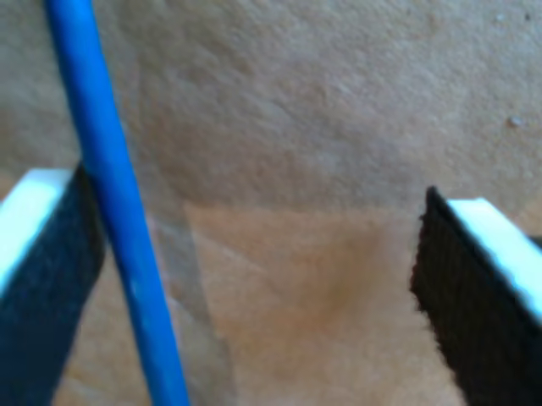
Q: Need to know if the point at (228, 375) is further from the camera than the point at (304, 101). (yes/no)
A: yes
Q: What's nearer the camera in this picture, the point at (237, 326) or the point at (178, 34)?
A: the point at (178, 34)
Q: Report the depth value at the point at (441, 128). Report lengths in centimetres.
A: 9.2cm
Q: depth from camera for the point at (108, 283)
Report lengths in centimetres.
A: 9.9cm
Q: what depth is the point at (133, 387) at
Report lengths in centimetres.
A: 10.9cm
